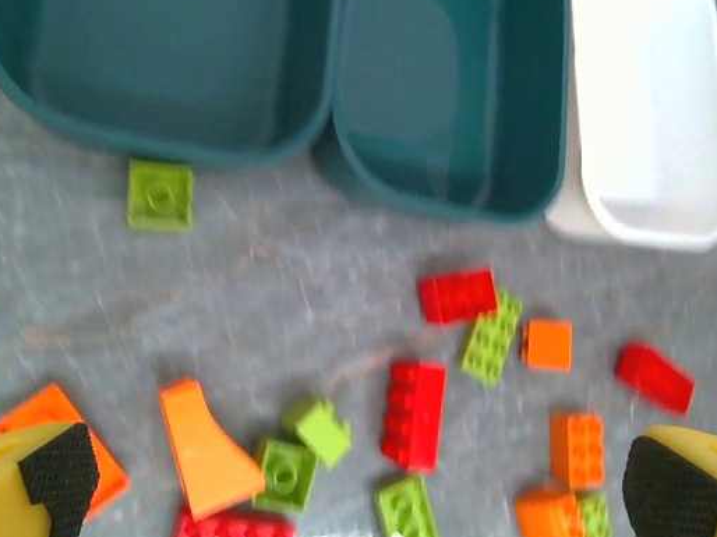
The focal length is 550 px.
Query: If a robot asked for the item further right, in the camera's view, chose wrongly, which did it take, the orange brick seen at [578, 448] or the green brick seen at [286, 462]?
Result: the green brick
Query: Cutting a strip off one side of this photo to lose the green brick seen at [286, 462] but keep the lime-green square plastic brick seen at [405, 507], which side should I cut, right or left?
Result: left
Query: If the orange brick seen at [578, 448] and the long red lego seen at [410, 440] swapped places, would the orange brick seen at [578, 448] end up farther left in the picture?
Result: yes
